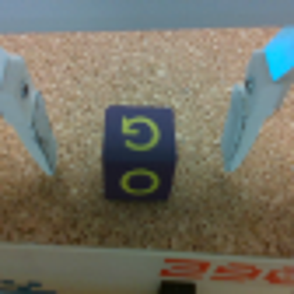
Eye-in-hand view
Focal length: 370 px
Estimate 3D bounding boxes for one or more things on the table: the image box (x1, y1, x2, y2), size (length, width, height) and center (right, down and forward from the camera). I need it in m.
dark purple cube: [102, 105, 175, 200], [0.037, 0.034, 0.036], [-0.005, 0.004, 0.191] m

